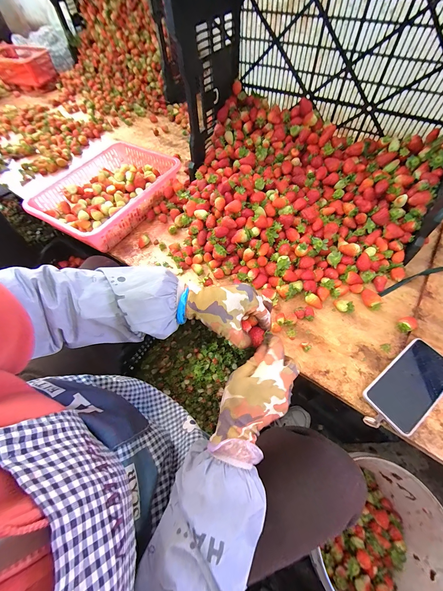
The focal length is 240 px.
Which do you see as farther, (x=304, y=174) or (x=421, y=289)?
(x=304, y=174)

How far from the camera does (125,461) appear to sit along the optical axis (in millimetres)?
284

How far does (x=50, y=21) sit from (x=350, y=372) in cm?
181.1

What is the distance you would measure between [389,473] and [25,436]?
2.278 feet

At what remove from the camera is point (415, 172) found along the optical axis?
531 mm

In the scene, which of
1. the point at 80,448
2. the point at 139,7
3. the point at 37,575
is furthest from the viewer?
the point at 139,7

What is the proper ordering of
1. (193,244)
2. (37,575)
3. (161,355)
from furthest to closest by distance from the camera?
(161,355)
(193,244)
(37,575)

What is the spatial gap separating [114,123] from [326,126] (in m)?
0.813

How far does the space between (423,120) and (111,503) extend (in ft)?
2.702

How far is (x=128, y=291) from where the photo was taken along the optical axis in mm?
295

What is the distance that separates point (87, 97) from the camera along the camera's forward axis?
3.490ft

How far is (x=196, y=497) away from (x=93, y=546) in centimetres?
10.4

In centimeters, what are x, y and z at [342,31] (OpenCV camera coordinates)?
(24.6, -53.5, 48.4)

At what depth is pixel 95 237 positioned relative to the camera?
1.737ft

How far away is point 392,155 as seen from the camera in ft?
1.800

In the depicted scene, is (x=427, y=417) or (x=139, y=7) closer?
(x=427, y=417)

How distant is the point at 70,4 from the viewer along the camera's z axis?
1000 millimetres

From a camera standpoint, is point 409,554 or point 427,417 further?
point 409,554

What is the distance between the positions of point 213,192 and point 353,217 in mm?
340

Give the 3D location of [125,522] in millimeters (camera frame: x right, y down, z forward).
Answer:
(-80, 189, 199)

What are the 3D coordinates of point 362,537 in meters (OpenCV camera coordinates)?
(0.310, 0.531, 0.525)

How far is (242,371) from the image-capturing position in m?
0.315

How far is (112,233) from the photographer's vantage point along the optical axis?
582 mm
